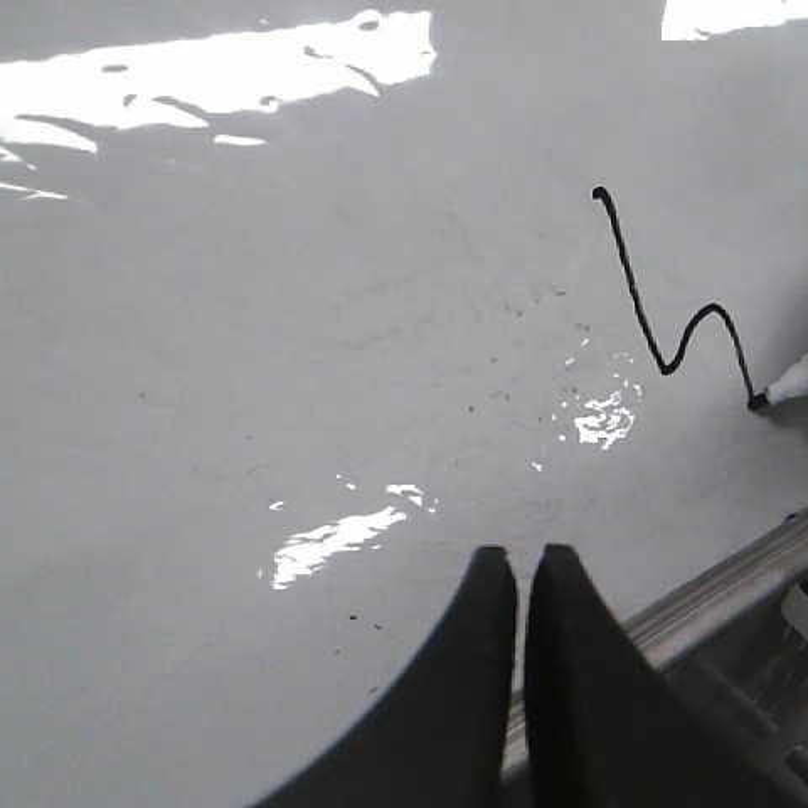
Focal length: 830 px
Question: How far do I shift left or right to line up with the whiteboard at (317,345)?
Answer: left: 0.057 m

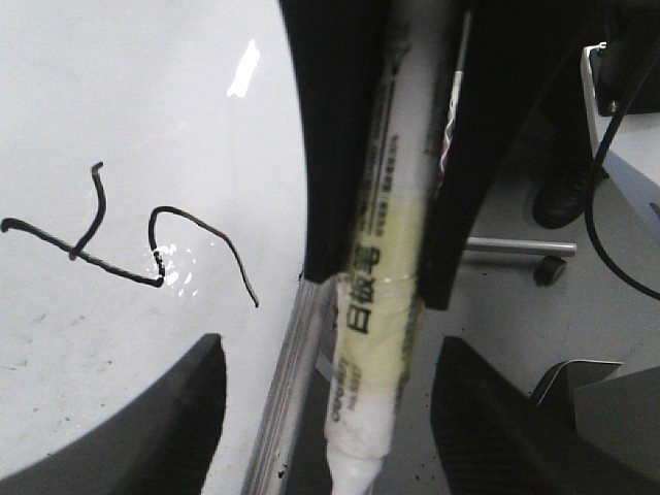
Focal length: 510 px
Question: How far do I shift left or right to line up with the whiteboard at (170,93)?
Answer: left: 0.086 m

